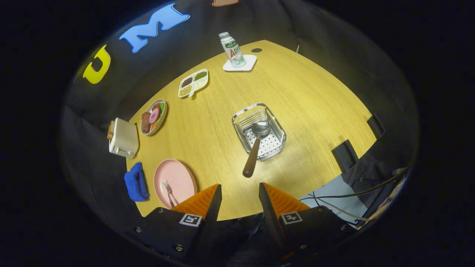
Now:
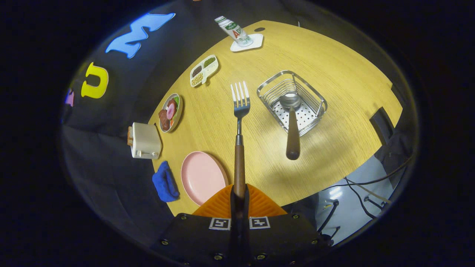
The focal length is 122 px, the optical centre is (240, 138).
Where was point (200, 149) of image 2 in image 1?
[176, 157]
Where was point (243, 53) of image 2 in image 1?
[233, 73]
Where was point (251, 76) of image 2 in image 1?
[233, 99]
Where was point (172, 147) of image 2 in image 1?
[148, 150]
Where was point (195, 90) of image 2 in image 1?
[180, 101]
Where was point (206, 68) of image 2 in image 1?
[196, 81]
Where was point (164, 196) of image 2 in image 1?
[134, 195]
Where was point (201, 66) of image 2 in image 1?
[192, 78]
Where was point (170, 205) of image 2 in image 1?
[139, 205]
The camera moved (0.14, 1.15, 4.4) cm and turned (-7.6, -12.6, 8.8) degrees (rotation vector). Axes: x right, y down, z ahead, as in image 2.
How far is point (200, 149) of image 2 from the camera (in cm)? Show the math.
Same point in image 1: (176, 157)
Lens distortion: too large to triangulate
Depth: about 36.5 cm
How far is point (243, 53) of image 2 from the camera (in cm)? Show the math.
Same point in image 1: (233, 73)
Lens distortion: too large to triangulate
Depth: about 35.6 cm
